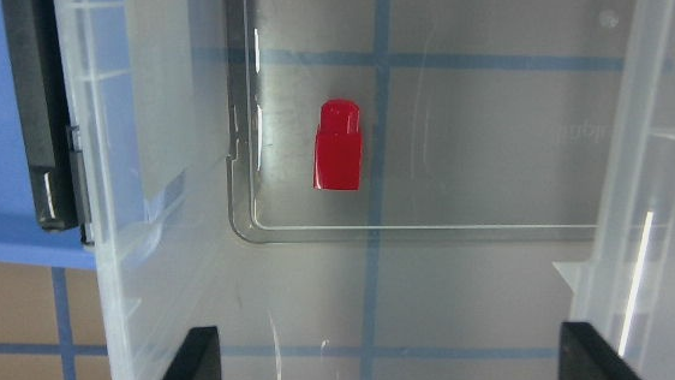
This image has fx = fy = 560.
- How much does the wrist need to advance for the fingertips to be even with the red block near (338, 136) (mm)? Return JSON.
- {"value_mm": 208}
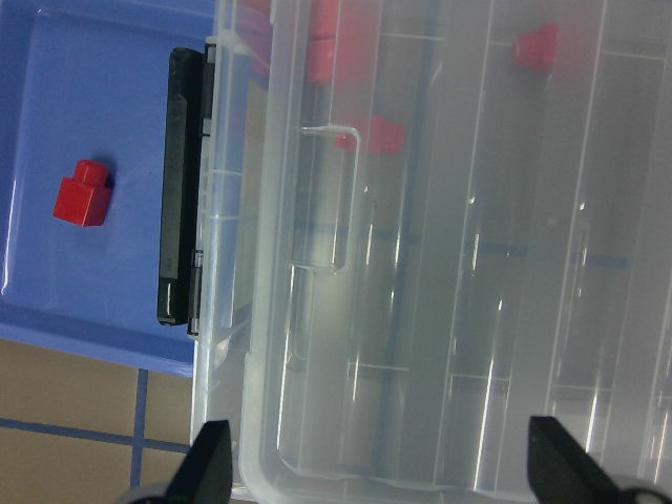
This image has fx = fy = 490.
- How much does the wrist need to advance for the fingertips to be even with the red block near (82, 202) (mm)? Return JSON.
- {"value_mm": 283}
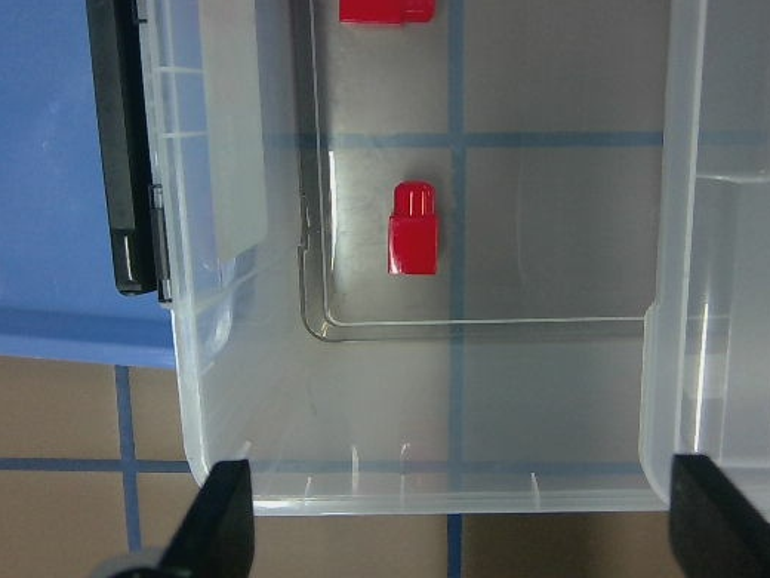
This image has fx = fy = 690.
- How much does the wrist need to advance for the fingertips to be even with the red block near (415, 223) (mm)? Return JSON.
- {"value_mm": 275}
